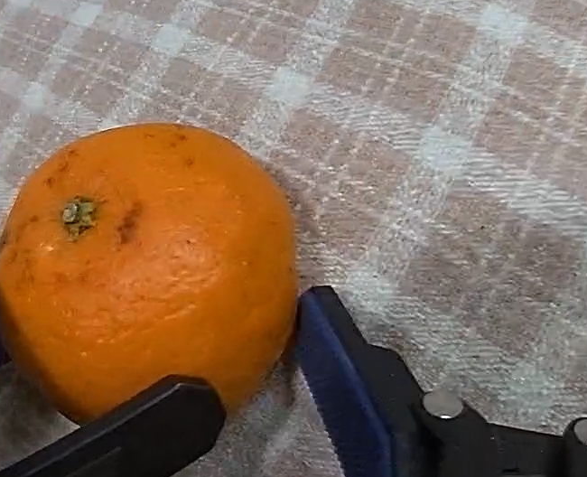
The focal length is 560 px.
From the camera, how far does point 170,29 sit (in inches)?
6.83

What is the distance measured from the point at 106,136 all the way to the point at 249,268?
1.75 inches

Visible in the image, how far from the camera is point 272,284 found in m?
0.11

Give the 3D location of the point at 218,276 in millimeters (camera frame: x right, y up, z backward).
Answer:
(-14, -7, -103)

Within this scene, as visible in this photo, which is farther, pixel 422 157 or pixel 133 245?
pixel 422 157

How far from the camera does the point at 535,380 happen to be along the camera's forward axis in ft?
0.38

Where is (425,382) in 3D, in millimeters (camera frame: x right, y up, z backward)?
(32, -34, -125)

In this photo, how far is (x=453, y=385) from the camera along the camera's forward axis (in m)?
0.12

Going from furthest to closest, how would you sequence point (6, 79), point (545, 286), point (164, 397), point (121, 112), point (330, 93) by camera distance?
point (6, 79), point (121, 112), point (330, 93), point (545, 286), point (164, 397)

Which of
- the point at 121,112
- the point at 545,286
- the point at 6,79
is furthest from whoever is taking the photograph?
the point at 6,79

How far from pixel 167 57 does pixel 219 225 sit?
0.296 ft

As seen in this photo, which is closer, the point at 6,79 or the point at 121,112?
the point at 121,112

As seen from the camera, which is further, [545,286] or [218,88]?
[218,88]

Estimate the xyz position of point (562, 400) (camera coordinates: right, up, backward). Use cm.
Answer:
(6.3, -3.8, -11.3)

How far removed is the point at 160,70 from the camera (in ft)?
0.56

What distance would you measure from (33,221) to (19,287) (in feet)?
0.05

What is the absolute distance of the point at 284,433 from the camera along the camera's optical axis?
13.4 centimetres

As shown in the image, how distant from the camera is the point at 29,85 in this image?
7.66 inches

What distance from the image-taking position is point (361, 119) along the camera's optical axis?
0.471 feet

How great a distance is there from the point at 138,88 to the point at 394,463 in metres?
0.14

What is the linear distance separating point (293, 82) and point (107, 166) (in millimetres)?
65

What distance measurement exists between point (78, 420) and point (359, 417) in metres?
0.06

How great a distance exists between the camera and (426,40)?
140mm
